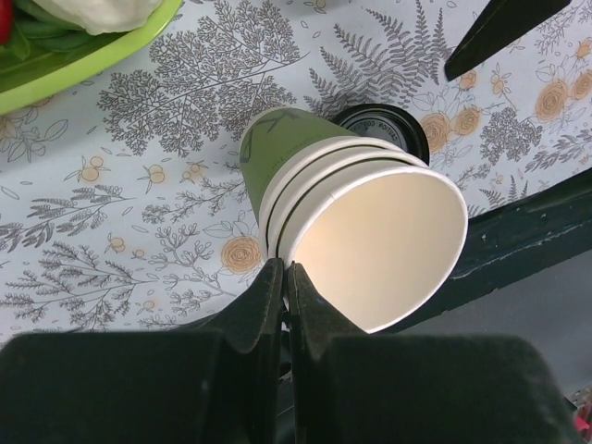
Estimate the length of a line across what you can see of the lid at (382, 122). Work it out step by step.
Real span ≈ 7.2 cm
Opposite edges: (348, 108), (426, 141)
Apparent span = sqrt((426 - 348)^2 + (141 - 108)^2) = 85 px
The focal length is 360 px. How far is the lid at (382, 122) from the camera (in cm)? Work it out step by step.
Depth = focal length * real span / apparent span = 360 * 7.2 / 85 = 30.5 cm
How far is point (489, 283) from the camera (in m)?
0.478
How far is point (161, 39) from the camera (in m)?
0.248
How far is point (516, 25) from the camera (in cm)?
16.7
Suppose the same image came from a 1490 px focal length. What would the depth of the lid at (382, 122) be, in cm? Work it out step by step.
Depth = focal length * real span / apparent span = 1490 * 7.2 / 85 = 126.2 cm
